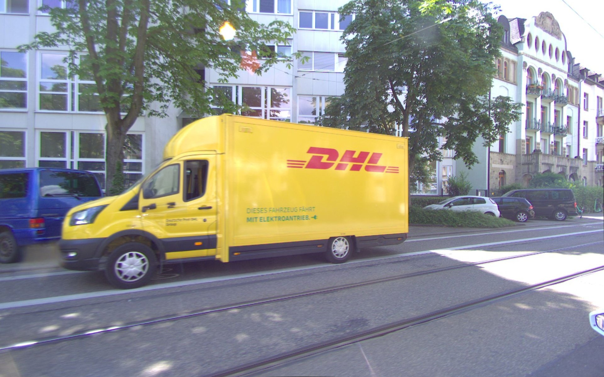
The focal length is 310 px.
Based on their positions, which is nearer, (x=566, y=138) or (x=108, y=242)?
(x=108, y=242)

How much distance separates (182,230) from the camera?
16.9 feet

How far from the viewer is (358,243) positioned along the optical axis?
6.89 meters

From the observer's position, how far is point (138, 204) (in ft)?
16.0

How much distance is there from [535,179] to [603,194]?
760cm

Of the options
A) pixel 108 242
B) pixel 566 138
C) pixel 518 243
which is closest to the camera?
pixel 108 242

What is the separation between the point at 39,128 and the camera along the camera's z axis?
15114 millimetres

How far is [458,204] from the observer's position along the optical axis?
17.2 metres

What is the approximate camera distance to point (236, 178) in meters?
5.53

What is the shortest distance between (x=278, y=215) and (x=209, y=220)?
1308 millimetres

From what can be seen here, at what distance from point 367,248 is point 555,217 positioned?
58.1 ft

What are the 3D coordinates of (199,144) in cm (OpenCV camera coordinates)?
(-183, -77, 542)

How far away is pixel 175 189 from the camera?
5221 mm

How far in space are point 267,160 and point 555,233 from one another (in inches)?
469

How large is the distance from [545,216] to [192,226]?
2257 centimetres

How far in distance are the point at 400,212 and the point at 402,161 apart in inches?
47.7

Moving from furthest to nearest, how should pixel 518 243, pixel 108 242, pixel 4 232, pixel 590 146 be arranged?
1. pixel 590 146
2. pixel 518 243
3. pixel 4 232
4. pixel 108 242

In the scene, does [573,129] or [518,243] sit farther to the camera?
[573,129]

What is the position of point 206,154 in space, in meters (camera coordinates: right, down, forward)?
(-1.71, -0.62, 5.42)

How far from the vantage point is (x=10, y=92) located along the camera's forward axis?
16.0 meters

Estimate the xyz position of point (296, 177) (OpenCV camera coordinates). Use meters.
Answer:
(-0.15, -0.26, 6.13)

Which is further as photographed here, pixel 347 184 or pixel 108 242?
pixel 347 184

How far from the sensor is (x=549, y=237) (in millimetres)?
10651
